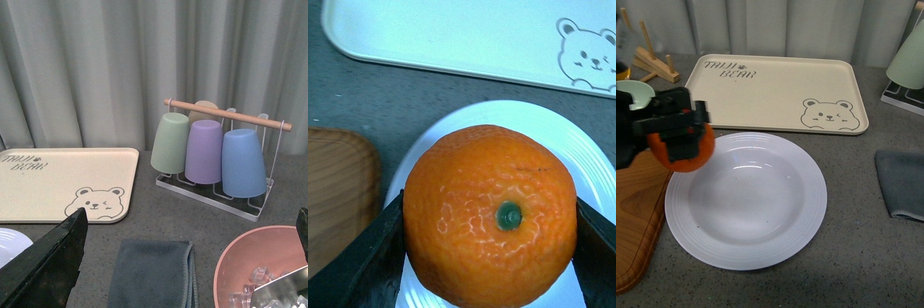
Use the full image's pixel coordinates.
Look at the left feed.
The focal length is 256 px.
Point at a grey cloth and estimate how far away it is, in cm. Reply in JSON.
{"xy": [150, 272], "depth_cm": 37.4}
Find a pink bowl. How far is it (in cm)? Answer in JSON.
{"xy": [262, 262], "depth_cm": 33.8}
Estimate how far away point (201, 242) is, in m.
0.435
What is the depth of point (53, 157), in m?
0.690
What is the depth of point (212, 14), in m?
0.562
